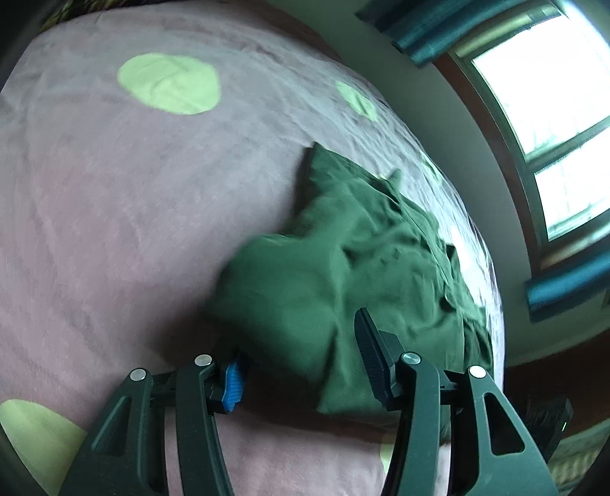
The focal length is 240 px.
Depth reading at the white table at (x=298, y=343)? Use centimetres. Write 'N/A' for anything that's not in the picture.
N/A
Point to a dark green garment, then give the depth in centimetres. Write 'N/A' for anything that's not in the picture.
(x=343, y=266), 14 centimetres
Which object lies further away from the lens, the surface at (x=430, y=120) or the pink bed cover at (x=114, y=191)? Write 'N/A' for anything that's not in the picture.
The surface at (x=430, y=120)
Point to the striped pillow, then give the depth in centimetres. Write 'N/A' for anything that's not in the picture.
N/A
